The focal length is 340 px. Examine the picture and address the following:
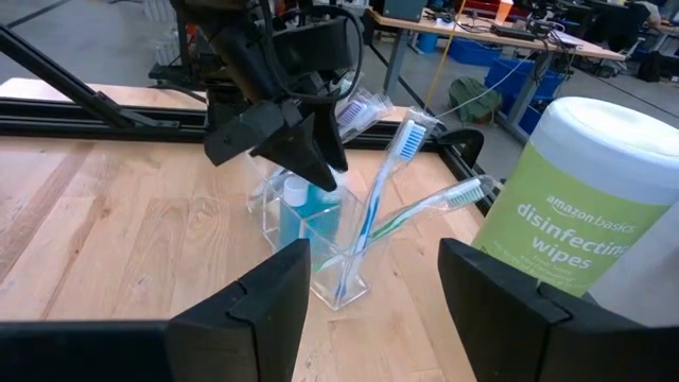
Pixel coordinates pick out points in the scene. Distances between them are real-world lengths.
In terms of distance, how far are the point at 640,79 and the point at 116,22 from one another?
7.01 meters

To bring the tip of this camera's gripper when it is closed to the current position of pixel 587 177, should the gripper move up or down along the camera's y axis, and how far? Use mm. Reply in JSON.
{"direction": "up", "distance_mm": 29}

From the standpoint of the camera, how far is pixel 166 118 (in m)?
0.53

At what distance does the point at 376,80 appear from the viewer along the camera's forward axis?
3255 millimetres

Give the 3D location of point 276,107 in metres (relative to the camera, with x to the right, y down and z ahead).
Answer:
(-0.044, -0.058, 0.234)

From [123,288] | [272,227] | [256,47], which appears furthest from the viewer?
[272,227]

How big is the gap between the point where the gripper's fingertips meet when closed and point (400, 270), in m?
0.29

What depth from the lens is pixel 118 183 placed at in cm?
42.1

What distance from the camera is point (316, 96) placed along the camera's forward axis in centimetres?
28.6

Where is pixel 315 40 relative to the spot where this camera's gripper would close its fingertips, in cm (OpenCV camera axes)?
(-3.0, -13.2, 14.6)

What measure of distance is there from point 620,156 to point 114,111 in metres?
0.56

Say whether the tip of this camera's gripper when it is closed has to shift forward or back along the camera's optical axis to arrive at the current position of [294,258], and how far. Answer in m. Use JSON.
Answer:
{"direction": "back", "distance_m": 0.021}

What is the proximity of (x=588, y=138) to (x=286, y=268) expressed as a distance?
0.783 feet

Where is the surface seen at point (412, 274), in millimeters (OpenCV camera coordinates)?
(80, 91, 384)

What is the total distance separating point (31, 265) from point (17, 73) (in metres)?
2.92

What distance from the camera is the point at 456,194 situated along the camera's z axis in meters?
0.26

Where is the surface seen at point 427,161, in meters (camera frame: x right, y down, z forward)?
(0.147, -0.053, 0.587)

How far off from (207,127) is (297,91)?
0.931 feet

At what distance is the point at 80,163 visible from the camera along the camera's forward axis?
1.427 feet

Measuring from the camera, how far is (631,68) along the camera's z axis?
5118mm

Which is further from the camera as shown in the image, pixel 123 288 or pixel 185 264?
pixel 185 264

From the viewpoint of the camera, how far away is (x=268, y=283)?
0.07 meters

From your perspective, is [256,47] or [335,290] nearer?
[256,47]

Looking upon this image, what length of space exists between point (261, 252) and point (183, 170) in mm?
181

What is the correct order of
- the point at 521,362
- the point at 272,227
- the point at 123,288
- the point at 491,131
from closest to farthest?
1. the point at 521,362
2. the point at 123,288
3. the point at 272,227
4. the point at 491,131

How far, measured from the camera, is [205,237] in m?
0.38
